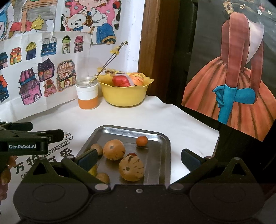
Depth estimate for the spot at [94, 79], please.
0.416 meters.
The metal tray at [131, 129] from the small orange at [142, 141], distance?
0.060 meters.
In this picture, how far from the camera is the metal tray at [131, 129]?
0.362 meters.
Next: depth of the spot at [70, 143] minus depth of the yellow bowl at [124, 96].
-0.132 meters.
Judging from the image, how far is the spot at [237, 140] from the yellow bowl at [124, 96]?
0.709 meters.
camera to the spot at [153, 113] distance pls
0.478 meters.
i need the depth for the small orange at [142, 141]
0.316 meters.
